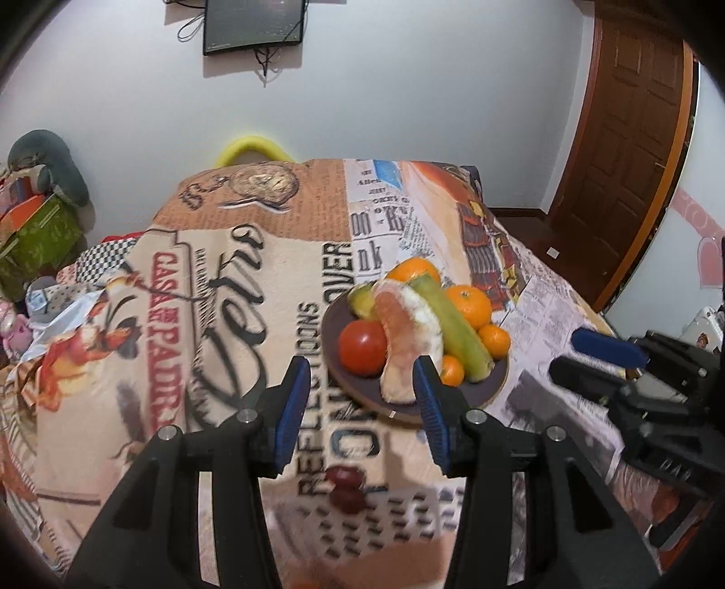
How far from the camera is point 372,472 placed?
185mm

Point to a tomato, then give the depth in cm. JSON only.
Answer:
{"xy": [363, 347], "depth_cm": 22.2}

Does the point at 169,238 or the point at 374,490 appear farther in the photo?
the point at 169,238

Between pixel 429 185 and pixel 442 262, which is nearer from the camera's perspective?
pixel 442 262

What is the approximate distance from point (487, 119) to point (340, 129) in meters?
0.846

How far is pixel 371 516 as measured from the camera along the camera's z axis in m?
0.156

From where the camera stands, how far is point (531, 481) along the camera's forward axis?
53mm

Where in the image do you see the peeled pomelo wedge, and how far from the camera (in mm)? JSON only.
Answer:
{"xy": [408, 335], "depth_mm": 219}

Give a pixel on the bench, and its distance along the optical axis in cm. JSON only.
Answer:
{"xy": [217, 290], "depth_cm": 27.9}

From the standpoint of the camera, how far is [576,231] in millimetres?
1580

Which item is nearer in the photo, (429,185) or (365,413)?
(365,413)

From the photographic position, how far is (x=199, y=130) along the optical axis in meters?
0.881

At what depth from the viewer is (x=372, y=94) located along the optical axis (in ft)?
3.357

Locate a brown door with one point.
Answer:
(634, 135)

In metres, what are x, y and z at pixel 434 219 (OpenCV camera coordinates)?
(0.118, -0.119, 0.440)

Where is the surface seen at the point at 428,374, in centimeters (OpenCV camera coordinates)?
(2.5, 3.2, 10.1)

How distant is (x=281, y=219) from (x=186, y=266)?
165mm

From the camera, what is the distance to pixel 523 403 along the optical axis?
0.235m

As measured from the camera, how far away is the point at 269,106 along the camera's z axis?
93.1cm

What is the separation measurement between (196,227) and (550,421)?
0.516 meters

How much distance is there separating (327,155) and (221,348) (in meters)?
1.161
